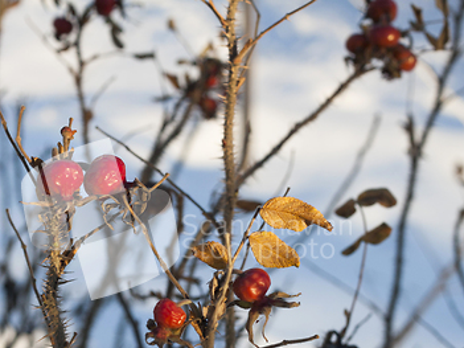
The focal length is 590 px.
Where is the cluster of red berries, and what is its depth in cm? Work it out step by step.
Position in the image: (76, 177)
Edges: (37, 183), (124, 172)
Apparent span = √((124 - 37)² + (183 - 172)²) = 88 px
Actual span ≈ 3.8 cm
Distance = focal length · actual span / apparent span = 590 · 3.8 / 88 = 25.5 cm
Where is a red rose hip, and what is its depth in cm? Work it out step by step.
Position in the image: (105, 176)
Edges: (86, 192), (122, 160)
Apparent span = √((122 - 86)² + (192 - 160)²) = 48 px
Actual span ≈ 2.1 cm
Distance = focal length · actual span / apparent span = 590 · 2.1 / 48 = 25.8 cm
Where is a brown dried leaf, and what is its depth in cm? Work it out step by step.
Position in the image: (292, 215)
Edges: (261, 209), (331, 224)
Apparent span = √((331 - 261)² + (224 - 209)²) = 72 px
Actual span ≈ 3.3 cm
Distance = focal length · actual span / apparent span = 590 · 3.3 / 72 = 27.0 cm
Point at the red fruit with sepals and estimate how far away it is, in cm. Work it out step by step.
Position in the image: (60, 180)
Edges: (36, 191), (82, 170)
Apparent span = √((82 - 36)² + (191 - 170)²) = 51 px
Actual span ≈ 2.2 cm
Distance = focal length · actual span / apparent span = 590 · 2.2 / 51 = 25.5 cm
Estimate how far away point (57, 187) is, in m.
0.252
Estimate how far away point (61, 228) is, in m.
0.257
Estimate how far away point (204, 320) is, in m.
0.248
